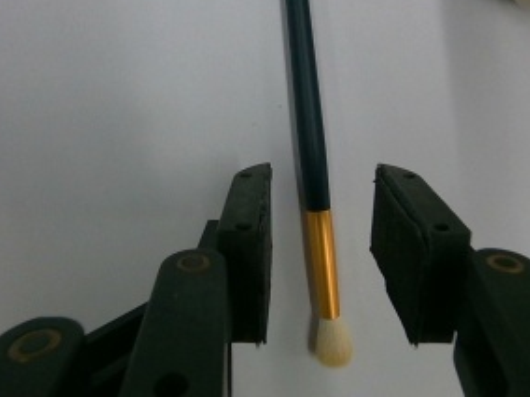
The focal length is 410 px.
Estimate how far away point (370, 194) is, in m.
0.135
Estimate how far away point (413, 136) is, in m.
0.139
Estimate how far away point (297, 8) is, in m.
0.119
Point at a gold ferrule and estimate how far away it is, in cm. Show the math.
Location: (318, 219)
Opposite edges: (317, 212), (329, 317)
Span in the image = sqrt((329 - 317)^2 + (317 - 212)^2) = 106 px
Physical span ≈ 3.4 cm
Distance from the camera = focal length * physical span / span in the image = 410 * 3.4 / 106 = 13.2 cm
